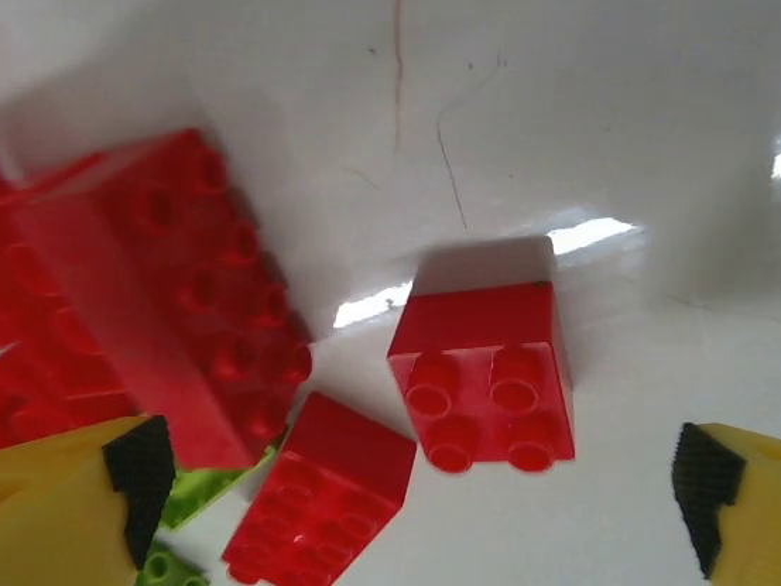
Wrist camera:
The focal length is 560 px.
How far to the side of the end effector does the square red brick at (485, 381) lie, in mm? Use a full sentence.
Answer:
Centering the tool tip on the square red brick at (485, 381) calls for a sideways translation of 12 mm to the right.
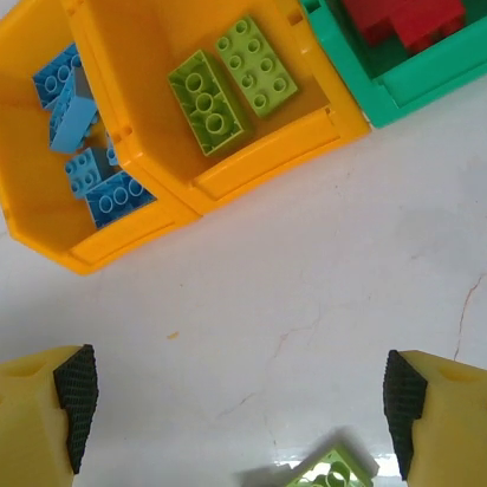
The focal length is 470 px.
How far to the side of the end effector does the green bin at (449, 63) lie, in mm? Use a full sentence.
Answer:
Centering the tool tip on the green bin at (449, 63) calls for a sideways translation of 101 mm to the right.
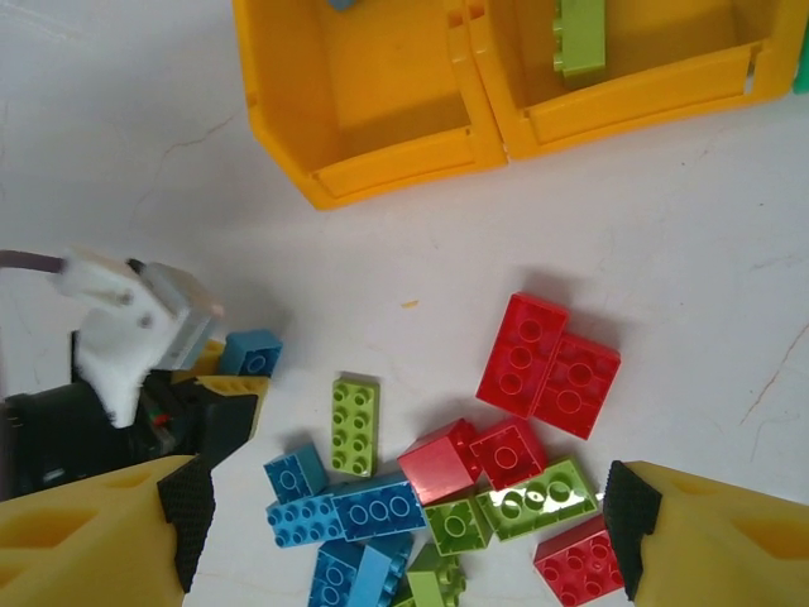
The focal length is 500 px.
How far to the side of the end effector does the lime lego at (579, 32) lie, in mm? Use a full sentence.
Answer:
Centering the tool tip on the lime lego at (579, 32) calls for a sideways translation of 81 mm to the right.
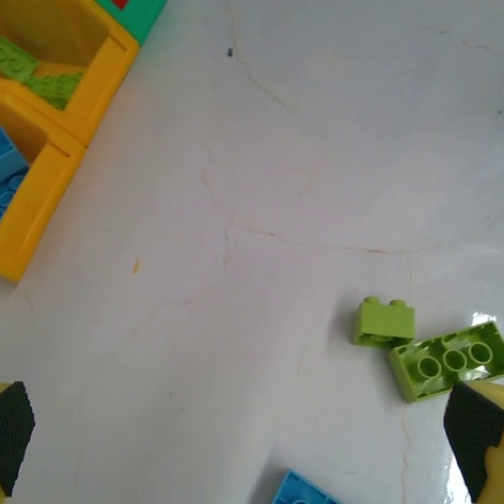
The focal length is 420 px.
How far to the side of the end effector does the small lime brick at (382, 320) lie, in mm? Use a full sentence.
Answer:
Centering the tool tip on the small lime brick at (382, 320) calls for a sideways translation of 90 mm to the right.
